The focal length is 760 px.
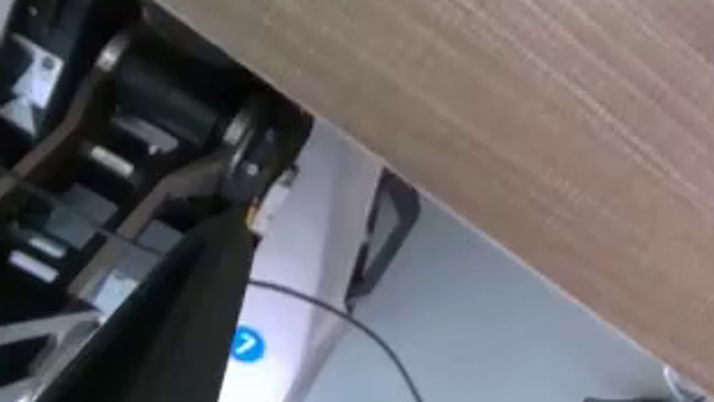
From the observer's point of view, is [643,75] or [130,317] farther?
[643,75]

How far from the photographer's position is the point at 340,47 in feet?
0.941

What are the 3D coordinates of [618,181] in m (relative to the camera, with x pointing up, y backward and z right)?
(0.008, -0.286, 0.102)

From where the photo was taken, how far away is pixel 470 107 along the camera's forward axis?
286mm

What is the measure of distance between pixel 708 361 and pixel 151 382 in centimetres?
27.7

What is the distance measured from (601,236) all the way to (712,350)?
0.239 ft

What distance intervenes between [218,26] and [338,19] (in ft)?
0.144

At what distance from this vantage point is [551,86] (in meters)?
0.279

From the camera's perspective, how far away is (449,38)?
27.9cm

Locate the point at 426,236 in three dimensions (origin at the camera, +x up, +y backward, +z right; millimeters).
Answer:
(-61, -1274, 120)

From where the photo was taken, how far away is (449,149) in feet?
0.960

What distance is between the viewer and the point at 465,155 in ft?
0.960

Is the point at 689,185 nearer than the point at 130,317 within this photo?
No

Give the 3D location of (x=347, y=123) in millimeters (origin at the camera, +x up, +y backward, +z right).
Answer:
(29, -296, -2)

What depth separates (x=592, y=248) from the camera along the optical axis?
0.296 metres

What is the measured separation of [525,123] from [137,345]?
21.3 centimetres

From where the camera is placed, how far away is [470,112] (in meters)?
0.286

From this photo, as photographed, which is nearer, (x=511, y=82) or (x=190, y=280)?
(x=190, y=280)

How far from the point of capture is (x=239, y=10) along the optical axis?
0.288 m

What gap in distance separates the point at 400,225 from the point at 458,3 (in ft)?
3.109

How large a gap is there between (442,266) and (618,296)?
98.9cm
